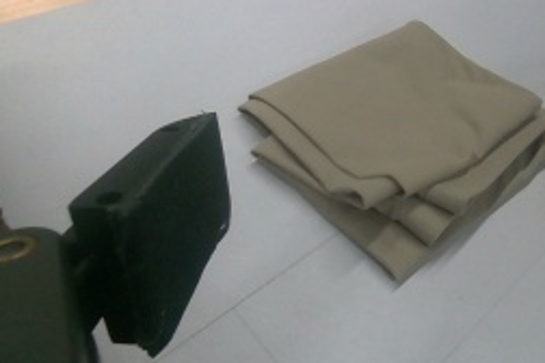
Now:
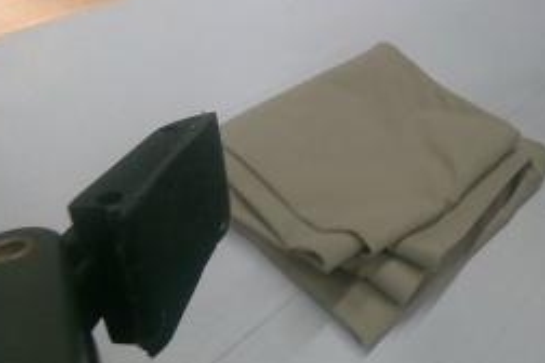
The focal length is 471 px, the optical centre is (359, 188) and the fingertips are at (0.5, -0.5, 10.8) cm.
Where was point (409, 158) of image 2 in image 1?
[438, 121]
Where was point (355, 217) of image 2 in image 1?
[389, 166]
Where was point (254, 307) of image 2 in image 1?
[297, 244]
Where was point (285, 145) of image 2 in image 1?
[325, 106]
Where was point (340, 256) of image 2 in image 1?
[378, 195]
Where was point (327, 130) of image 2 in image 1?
[363, 95]
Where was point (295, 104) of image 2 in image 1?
[334, 71]
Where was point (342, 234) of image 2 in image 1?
[379, 178]
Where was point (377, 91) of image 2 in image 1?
[409, 63]
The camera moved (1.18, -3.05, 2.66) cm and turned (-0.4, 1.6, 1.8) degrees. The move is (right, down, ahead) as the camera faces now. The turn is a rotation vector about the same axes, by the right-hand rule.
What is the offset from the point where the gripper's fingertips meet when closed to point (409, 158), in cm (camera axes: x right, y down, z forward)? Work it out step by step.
In image 1: (438, 121)
Lens distortion: small
Without the rotation = (438, 121) rotated by (0.4, -1.6, -1.8) degrees = (422, 116)
Shift in y = 116 − 158 = -42 px
Pixels from centre = 116 − 188 = -72 px
Depth = (focal length × move down − pixels from centre × move ahead) / shift = (471 × (-3.05) − (-72) × 2.66) / (-42) = (-1436.55 − (-191.52)) / (-42) = -1245.03 / (-42) = 29.6 cm
Right of the camera = (x − centre x) × depth / focal length = (409 − 359) × 29.6 / 471 = 3.1 cm
Down from the camera = (y − centre y) × depth / focal length = (158 − 188) × 29.6 / 471 = -1.9 cm
From the fingertips = (right, down, depth) − fingertips = (3.1, -1.9, 29.6) − (0.5, -0.5, 10.8) = (2.6, -1.4, 18.8) cm
Is that point where the fingertips would close? no
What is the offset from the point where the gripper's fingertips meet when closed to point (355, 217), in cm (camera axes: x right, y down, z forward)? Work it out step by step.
In image 1: (389, 166)
Lens distortion: small
Without the rotation = (389, 166) rotated by (0.4, -1.6, -1.8) degrees = (375, 162)
Shift in y = 162 − 217 = -55 px
Pixels from centre = 162 − 188 = -26 px
Depth = (focal length × move down − pixels from centre × move ahead) / shift = (471 × (-3.05) − (-26) × 2.66) / (-55) = (-1436.55 − (-69.16)) / (-55) = -1367.39 / (-55) = 24.9 cm
Right of the camera = (x − centre x) × depth / focal length = (355 − 359) × 24.9 / 471 = -0.2 cm
Down from the camera = (y − centre y) × depth / focal length = (217 − 188) × 24.9 / 471 = 1.5 cm
From the fingertips = (right, down, depth) − fingertips = (-0.2, 1.5, 24.9) − (0.5, -0.5, 10.8) = (-0.7, 2.0, 14.1) cm
Is that point where the fingertips would close? no
